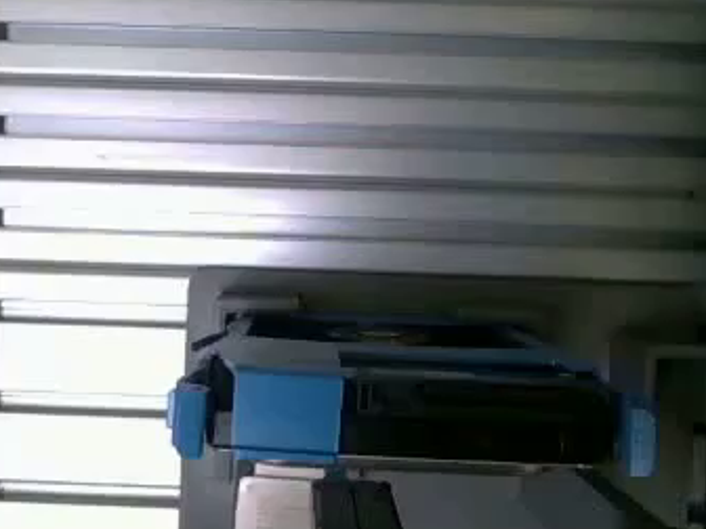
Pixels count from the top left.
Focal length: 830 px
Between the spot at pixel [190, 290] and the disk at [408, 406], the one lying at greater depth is the spot at pixel [190, 290].
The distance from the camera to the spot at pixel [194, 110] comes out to 13.7 inches.
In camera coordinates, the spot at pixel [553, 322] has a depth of 14.0 inches.
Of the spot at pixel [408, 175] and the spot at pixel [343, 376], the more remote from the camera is the spot at pixel [408, 175].
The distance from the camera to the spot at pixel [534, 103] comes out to 14.0 inches.
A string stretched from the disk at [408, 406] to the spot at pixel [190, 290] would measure 6.5 inches.
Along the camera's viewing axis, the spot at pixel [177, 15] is 13.7 inches out.
